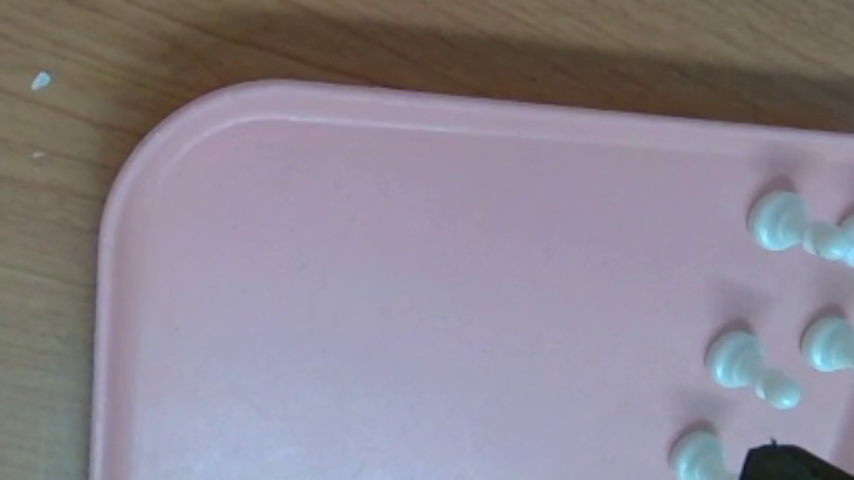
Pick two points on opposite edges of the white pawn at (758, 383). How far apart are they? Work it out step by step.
Physical size ≈ 2.2 cm
Edges: (719, 340), (780, 408)
Apparent size = √((780 − 719)² + (408 − 340)²) = 91 px
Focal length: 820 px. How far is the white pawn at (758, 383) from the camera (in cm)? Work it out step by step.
Distance from the camera = focal length × physical size ÷ apparent size = 820 × 2.2 ÷ 91 = 19.8 cm
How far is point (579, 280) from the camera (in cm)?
20.3
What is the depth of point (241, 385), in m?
0.186
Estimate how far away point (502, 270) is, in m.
0.196
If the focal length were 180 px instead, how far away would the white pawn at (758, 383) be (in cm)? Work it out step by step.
Distance from the camera = focal length × physical size ÷ apparent size = 180 × 2.2 ÷ 91 = 4.4 cm
